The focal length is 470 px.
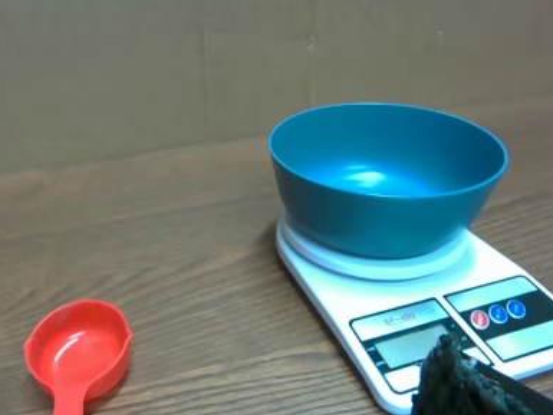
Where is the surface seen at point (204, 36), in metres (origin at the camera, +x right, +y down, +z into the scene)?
(-0.088, -0.209, 0.563)

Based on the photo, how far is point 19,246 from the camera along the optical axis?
41.0 cm

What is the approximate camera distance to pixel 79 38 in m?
0.51

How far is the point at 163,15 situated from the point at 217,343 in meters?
0.40

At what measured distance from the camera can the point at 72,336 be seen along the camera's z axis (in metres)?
0.30

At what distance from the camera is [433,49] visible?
2.274 feet

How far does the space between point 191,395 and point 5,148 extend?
41.6 centimetres

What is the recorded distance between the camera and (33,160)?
548 mm

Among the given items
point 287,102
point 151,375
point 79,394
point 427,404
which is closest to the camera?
point 427,404

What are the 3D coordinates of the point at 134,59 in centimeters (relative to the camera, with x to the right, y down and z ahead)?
(-17.1, -17.8, 54.2)

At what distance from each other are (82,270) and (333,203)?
0.731 ft

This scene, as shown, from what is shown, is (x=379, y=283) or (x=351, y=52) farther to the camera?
(x=351, y=52)

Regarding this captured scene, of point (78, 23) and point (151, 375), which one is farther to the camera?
point (78, 23)

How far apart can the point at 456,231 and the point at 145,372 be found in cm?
22.7

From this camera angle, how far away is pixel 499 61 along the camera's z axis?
746 mm

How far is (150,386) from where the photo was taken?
0.29 meters

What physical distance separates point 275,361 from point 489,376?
0.24 m

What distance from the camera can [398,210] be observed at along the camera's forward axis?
0.988 feet

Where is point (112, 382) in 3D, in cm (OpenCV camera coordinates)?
(-9.9, 10.6, 27.1)

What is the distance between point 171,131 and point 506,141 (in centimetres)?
42.3

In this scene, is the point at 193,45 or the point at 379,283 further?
the point at 193,45

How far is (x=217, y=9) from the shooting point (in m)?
0.55

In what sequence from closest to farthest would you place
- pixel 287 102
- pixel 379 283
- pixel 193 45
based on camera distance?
pixel 379 283
pixel 193 45
pixel 287 102
